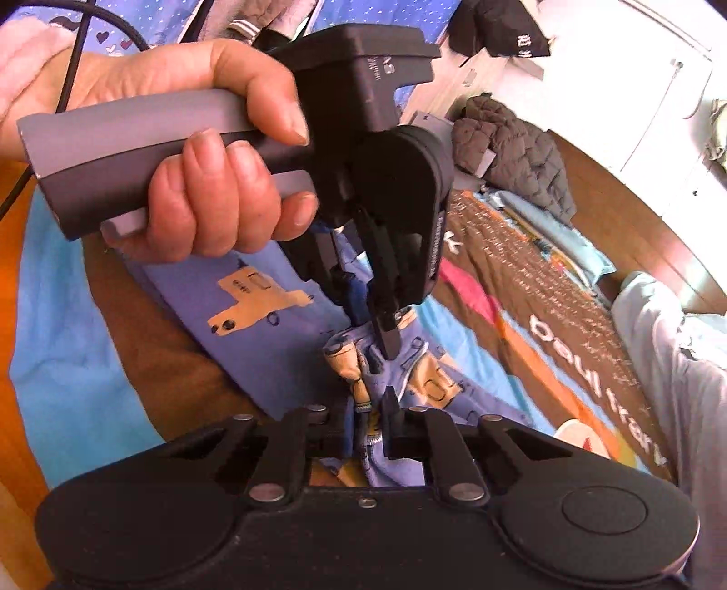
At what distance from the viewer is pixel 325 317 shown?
23.2 cm

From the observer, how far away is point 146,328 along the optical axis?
0.155 m

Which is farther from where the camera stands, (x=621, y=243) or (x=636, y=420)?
(x=621, y=243)

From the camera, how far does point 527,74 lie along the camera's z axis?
147.1 centimetres

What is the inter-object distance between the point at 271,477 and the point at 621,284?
1844 mm

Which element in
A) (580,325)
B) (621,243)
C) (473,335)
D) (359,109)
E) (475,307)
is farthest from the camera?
(621,243)

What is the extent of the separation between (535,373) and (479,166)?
1.128 m

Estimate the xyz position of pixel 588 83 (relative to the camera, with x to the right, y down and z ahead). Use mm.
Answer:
(1248, -1304, 1290)

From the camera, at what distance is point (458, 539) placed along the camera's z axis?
4.4 centimetres

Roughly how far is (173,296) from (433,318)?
0.804 ft

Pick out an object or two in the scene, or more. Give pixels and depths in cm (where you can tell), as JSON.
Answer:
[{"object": "white wardrobe", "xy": [636, 91]}, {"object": "black cable", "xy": [73, 68]}, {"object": "dark padded jacket", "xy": [514, 154], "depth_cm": 122.5}]

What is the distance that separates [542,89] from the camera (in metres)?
1.456

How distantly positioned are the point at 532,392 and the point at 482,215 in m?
0.782

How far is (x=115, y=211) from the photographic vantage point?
3.00 inches

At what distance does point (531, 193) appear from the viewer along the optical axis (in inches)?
50.71

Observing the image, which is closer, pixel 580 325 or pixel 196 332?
pixel 196 332

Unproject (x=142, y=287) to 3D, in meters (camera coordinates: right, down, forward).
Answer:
(-0.134, -0.015, 0.170)

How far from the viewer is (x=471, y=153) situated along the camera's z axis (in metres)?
1.226
